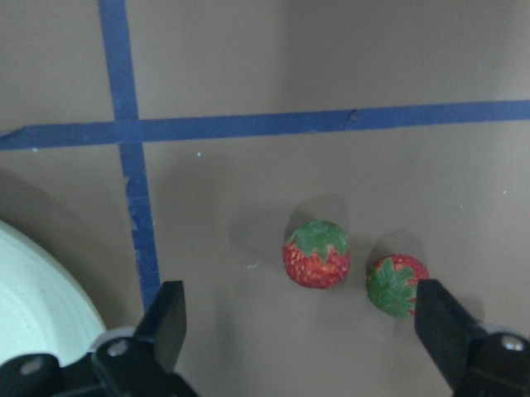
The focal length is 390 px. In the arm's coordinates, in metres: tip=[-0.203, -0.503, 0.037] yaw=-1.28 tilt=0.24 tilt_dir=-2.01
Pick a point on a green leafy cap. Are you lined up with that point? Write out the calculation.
Green leafy cap: pixel (319, 236)
Spot straight below the gripper: (289, 267)
Gap right in the image: about 0.014 m
Gap up in the image: about 0.015 m
Image right, in the arm's axes = (cos(yaw), sin(yaw)) = (cos(-1.28), sin(-1.28)) = (0.287, -0.958)
Image up, in the arm's axes = (-sin(yaw), cos(yaw)) = (0.958, 0.287)
Move = gap right * image right + gap up * image up = 0.014 * (0.287, -0.958) + 0.015 * (0.958, 0.287) = (0.018, -0.009) m
Goal = tip + move = (-0.203, -0.503) + (0.018, -0.009) = (-0.185, -0.512) m
Length of the move = sqrt(0.018^2 + (-0.009)^2) = 0.02012 m
Lined up (within 0.02 m)? 0.02012 >= 0.02, so no
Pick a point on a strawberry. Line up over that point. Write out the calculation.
Strawberry: pixel (315, 252)
Spot straight below the gripper: (289, 267)
Gap right in the image: about 0.011 m
Gap up in the image: about 0.009 m
Image right, in the arm's axes = (cos(yaw), sin(yaw)) = (cos(-1.28), sin(-1.28)) = (0.287, -0.958)
Image up, in the arm's axes = (-sin(yaw), cos(yaw)) = (0.958, 0.287)
Move = gap right * image right + gap up * image up = 0.011 * (0.287, -0.958) + 0.009 * (0.958, 0.287) = (0.012, -0.008) m
Goal = tip + move = (-0.203, -0.503) + (0.012, -0.008) = (-0.191, -0.511) m
Length of the move = sqrt(0.012^2 + (-0.008)^2) = 0.014 m
Lined up before the move (within 0.02 m)? 0.014 < 0.02, so yes
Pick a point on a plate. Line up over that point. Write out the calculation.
Plate: pixel (50, 318)
Spot straight below the gripper: (289, 267)
Gap right in the image: about -0.109 m
Gap up in the image: about -0.020 m
Image right, in the arm's axes = (cos(yaw), sin(yaw)) = (cos(-1.28), sin(-1.28)) = (0.287, -0.958)
Image up, in the arm's axes = (-sin(yaw), cos(yaw)) = (0.958, 0.287)
Move = gap right * image right + gap up * image up = -0.109 * (0.287, -0.958) + (-0.020) * (0.958, 0.287) = (-0.050, 0.099) m
Goal = tip + move = (-0.203, -0.503) + (-0.050, 0.099) = (-0.253, -0.404) m
Length of the move = sqrt((-0.050)^2 + 0.099^2) = 0.111 m
Lined up before the move (within 0.02 m)? 0.111 >= 0.02, so no
